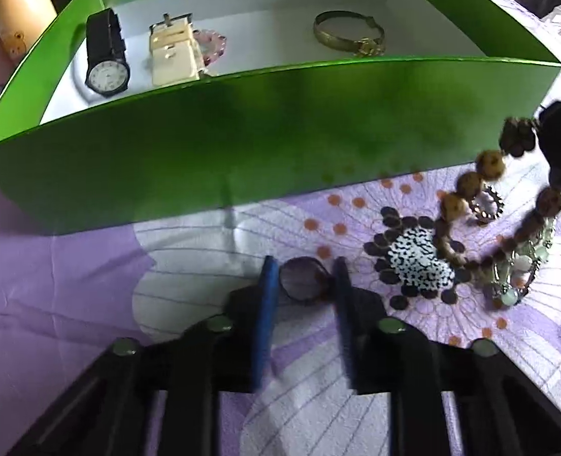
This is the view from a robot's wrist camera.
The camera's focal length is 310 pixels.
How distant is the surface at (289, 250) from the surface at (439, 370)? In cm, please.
8.5 cm
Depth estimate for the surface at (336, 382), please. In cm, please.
11.2 cm
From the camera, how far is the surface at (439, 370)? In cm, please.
6.4 cm
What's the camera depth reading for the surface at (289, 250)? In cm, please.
13.7 cm
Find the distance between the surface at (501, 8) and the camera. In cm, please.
10.9 cm
